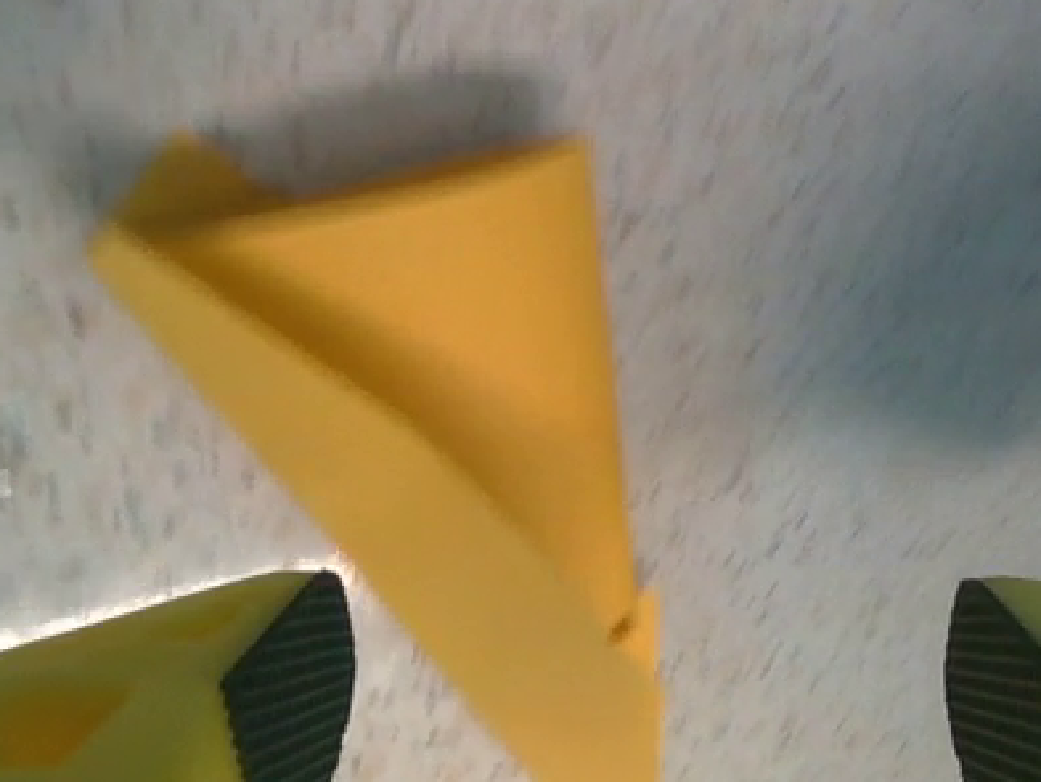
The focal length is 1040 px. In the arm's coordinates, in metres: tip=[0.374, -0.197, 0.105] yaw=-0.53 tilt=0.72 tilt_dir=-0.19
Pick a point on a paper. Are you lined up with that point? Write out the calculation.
Paper: at (401, 337)
Going straight down, the gripper lands at: (307, 373)
Error right in the image ≈ 0.015 m
Error up in the image ≈ 0.002 m
Image right, in the arm's axes = (cos(yaw), sin(yaw)) = (cos(-0.53), sin(-0.53)) = (0.863, -0.506)
Image up, in the arm's axes = (-sin(yaw), cos(yaw)) = (0.506, 0.863)
Move = error right × image right + error up × image up = 0.015 × (0.863, -0.506) + 0.002 × (0.506, 0.863) = (0.014, -0.006) m
Target = tip + move = (0.374, -0.197) + (0.014, -0.006) = (0.388, -0.203) m
Distance to move = √(0.014² + (-0.006)²) = 0.015 m
Lined up (within 0.02 m)? 0.015 < 0.02, so yes
